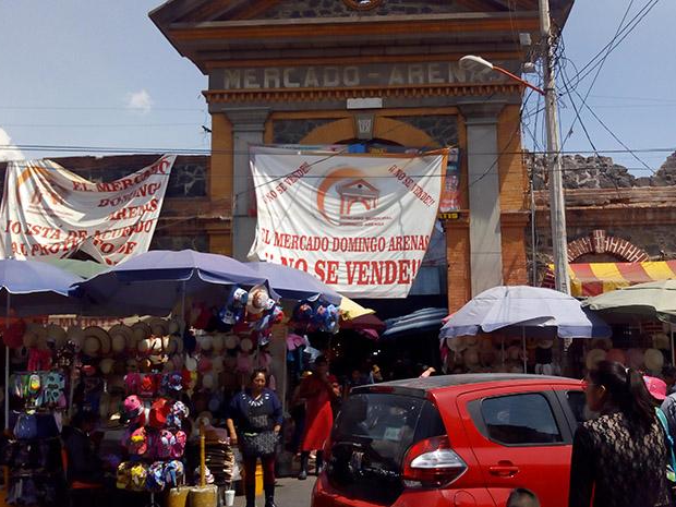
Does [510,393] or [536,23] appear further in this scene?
[536,23]

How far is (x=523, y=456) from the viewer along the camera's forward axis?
17.1ft

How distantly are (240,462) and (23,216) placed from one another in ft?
26.5

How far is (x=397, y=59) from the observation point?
15.8 meters

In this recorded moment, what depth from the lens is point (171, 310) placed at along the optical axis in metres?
11.5

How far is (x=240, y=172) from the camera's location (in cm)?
1552

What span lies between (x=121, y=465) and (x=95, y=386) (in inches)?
102

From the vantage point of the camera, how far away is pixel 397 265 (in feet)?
48.4

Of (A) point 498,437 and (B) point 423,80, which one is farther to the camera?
(B) point 423,80

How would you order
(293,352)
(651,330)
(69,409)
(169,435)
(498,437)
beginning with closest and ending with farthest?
(498,437) < (169,435) < (69,409) < (651,330) < (293,352)

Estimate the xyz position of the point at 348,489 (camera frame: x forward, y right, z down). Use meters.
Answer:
(5.32, 0.07, 1.64)

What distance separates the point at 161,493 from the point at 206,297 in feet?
8.86

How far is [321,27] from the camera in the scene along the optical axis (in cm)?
1551

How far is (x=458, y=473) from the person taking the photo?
4834 millimetres

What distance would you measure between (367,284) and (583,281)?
3.98m

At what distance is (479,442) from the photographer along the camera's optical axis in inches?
198

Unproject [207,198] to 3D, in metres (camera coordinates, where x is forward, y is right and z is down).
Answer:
(15.57, -2.66, -1.11)

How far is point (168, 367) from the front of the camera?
364 inches

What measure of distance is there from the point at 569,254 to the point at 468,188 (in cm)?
237

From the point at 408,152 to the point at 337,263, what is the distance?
2742 millimetres

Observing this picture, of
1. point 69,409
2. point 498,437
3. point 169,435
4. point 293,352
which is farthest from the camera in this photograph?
point 293,352

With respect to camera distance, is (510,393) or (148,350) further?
(148,350)

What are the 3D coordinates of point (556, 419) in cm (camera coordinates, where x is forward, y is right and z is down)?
(550, 157, 119)
